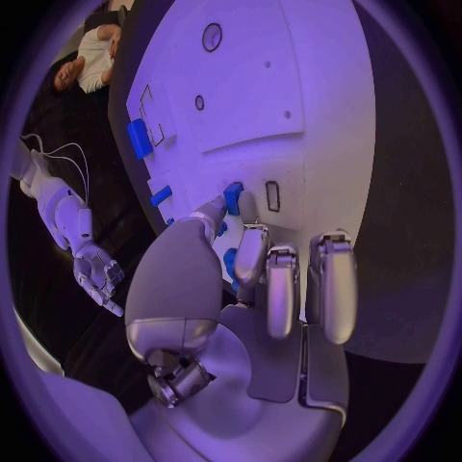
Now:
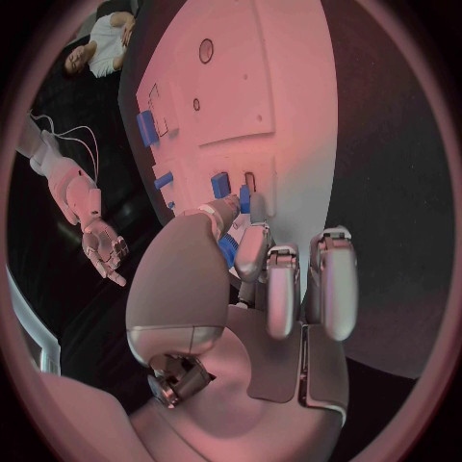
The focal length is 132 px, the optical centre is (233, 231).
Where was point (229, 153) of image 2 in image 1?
[243, 159]
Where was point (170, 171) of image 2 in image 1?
[168, 185]
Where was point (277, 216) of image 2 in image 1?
[304, 228]
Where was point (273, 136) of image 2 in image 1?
[302, 136]
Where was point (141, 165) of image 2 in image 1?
[135, 180]
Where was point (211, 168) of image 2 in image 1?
[219, 179]
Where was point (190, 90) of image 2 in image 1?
[191, 87]
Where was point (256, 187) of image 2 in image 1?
[280, 198]
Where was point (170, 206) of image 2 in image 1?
[169, 223]
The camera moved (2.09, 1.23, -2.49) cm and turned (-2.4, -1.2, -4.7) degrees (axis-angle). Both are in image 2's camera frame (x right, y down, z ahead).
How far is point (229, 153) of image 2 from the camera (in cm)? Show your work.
Match in image 1: (243, 159)
Lens distortion: too large to triangulate
Depth by eye ≈ 14.0 cm
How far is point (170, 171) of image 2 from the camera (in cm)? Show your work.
Match in image 1: (168, 185)
Lens distortion: too large to triangulate
Depth by eye ≈ 23.7 cm
